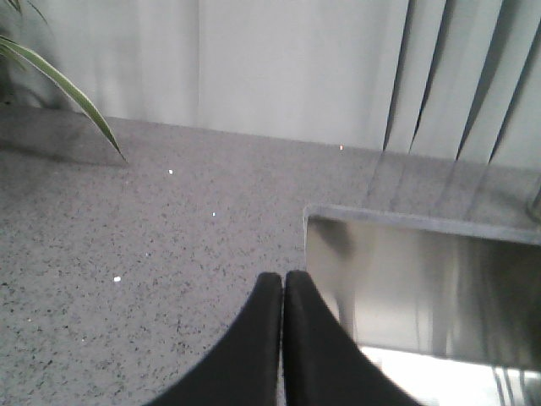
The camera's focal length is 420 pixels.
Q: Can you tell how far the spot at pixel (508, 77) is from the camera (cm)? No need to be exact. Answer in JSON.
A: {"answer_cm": 54}
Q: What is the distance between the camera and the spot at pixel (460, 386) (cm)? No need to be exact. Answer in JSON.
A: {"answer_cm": 53}
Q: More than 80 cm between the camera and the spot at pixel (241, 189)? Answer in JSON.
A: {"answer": false}
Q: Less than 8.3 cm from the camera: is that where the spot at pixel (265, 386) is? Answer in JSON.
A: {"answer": true}
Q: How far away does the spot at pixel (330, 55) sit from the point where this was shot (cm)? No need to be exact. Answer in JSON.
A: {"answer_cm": 55}
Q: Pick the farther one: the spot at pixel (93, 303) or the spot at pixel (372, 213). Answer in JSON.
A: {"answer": "spot at pixel (372, 213)"}
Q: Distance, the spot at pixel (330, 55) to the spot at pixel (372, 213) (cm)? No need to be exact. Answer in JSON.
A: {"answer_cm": 22}
